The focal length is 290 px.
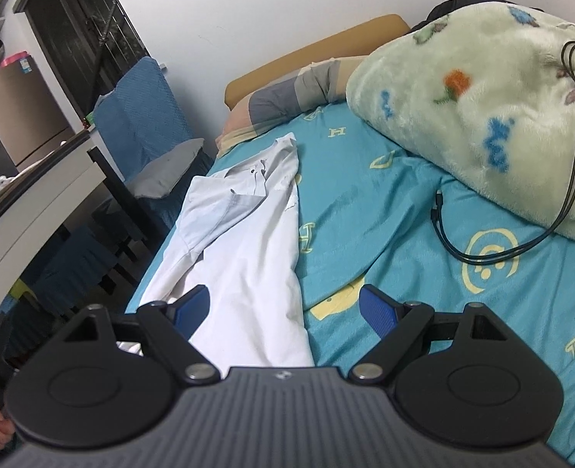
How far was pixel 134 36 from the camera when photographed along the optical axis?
44.07 inches

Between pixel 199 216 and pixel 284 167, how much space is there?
0.187 m

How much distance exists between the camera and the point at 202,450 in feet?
0.117

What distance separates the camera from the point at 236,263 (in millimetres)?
396

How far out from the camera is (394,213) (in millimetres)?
332

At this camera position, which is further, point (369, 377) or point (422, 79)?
point (422, 79)

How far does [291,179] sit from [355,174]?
117mm

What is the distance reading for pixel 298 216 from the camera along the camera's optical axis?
42.0 cm

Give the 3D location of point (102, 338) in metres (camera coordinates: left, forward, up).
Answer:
(0.050, 0.062, -0.029)

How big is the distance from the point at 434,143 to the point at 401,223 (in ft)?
0.439

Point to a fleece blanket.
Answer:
(472, 109)

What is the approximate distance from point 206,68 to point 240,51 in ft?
0.653

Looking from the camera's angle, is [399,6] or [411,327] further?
[399,6]

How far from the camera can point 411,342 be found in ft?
0.230

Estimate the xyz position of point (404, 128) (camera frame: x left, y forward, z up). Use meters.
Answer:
(-0.184, 0.401, 0.164)

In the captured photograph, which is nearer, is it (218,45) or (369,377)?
(369,377)

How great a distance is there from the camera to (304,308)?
0.293 meters

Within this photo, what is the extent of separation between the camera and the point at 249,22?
0.992m
